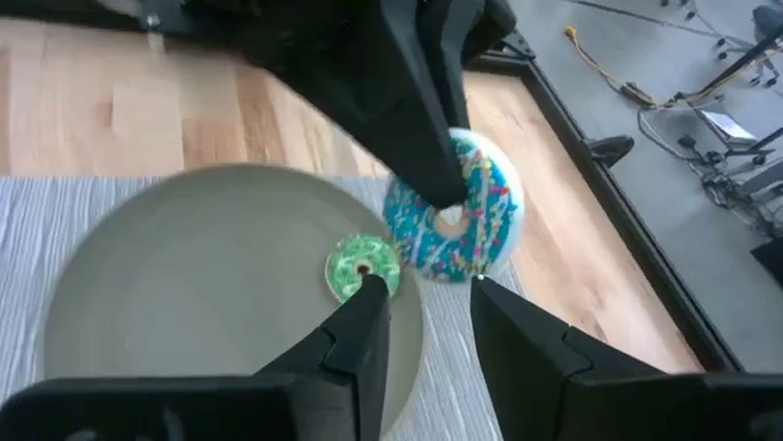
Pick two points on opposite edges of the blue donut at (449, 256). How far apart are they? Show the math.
Actual size ≈ 4.5 cm
Edges: (403, 260), (512, 167)
Size in the image = sqrt((512 - 403)^2 + (260 - 167)^2) = 143 px
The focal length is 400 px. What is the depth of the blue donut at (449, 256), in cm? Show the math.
Distance from the camera = focal length * actual size / size in the image = 400 * 4.5 / 143 = 12.6 cm
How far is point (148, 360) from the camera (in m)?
0.205
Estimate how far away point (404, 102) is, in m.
0.116
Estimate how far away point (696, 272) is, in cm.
199.9
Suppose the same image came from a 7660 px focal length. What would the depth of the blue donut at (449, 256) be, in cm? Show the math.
Distance from the camera = focal length * actual size / size in the image = 7660 * 4.5 / 143 = 241.0 cm
